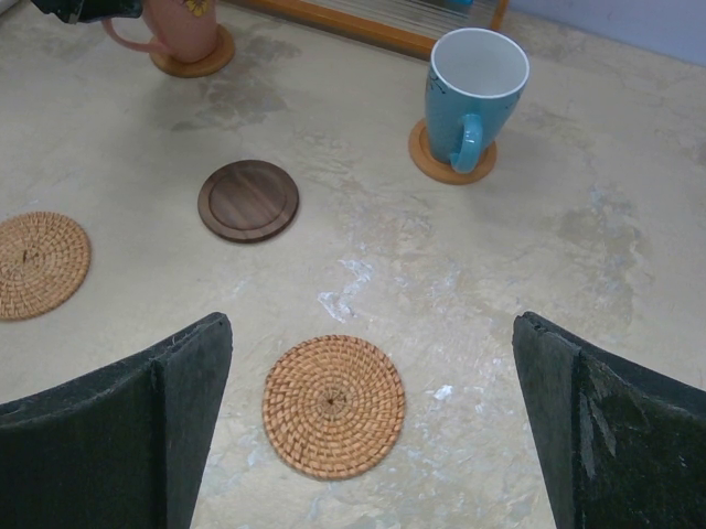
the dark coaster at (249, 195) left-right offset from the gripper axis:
11.4 cm left
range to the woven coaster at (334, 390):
36.3 cm
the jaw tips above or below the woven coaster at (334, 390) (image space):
above
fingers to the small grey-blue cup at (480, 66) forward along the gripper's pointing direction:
32.5 cm
